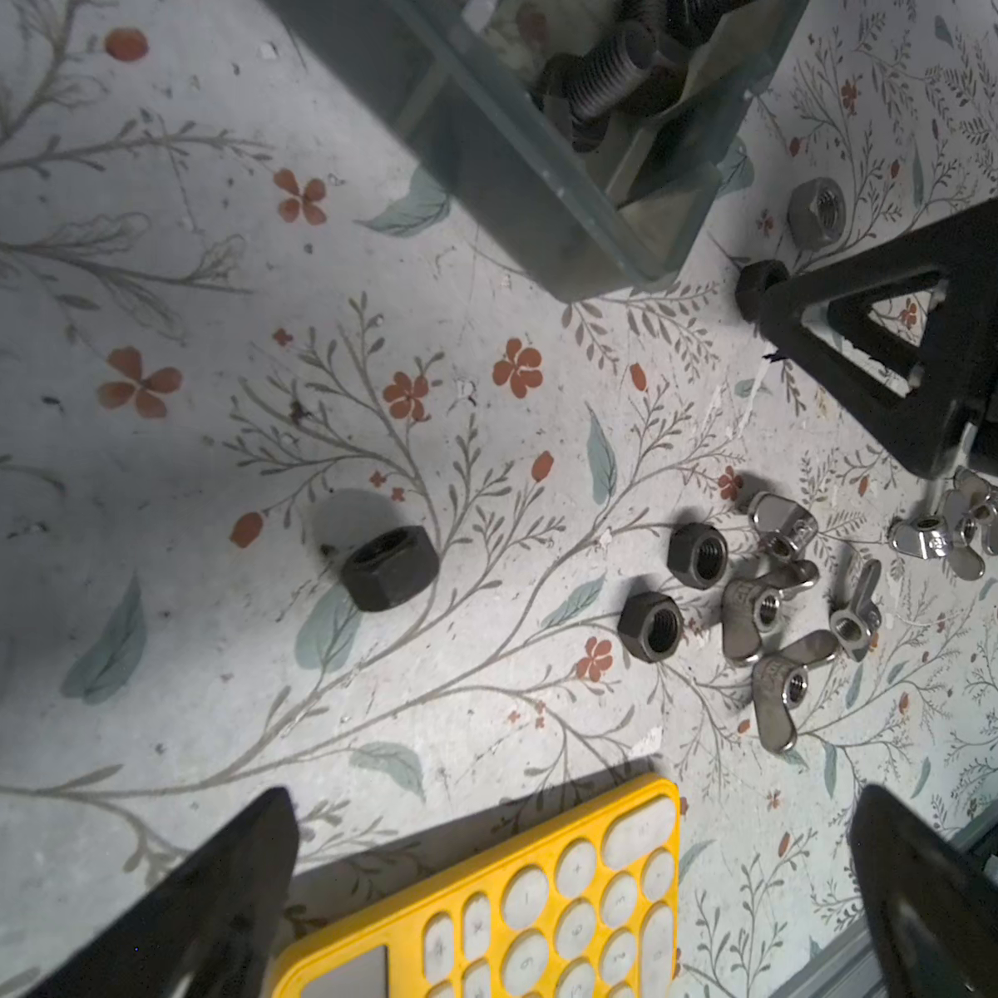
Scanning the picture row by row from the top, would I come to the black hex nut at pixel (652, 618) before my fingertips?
Yep.

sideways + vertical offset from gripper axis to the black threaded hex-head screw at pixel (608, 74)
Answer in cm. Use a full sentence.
In gripper coordinates, pointing the fingers straight at the black threaded hex-head screw at pixel (608, 74) calls for a shift of 1 centimeter to the right and 12 centimeters up.

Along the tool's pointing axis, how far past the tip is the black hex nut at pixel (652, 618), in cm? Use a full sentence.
The approach-axis offset between the TCP and the black hex nut at pixel (652, 618) is 10 centimeters.

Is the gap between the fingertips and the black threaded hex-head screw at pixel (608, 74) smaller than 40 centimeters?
Yep.

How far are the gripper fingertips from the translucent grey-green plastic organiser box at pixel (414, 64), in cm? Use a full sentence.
The distance from the fingertips to the translucent grey-green plastic organiser box at pixel (414, 64) is 14 centimeters.

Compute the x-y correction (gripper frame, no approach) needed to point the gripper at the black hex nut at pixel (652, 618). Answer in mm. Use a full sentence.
In the gripper's frame, pointing the fingers straight at the black hex nut at pixel (652, 618) calls for a shift of 30 millimeters to the right and 38 millimeters down.

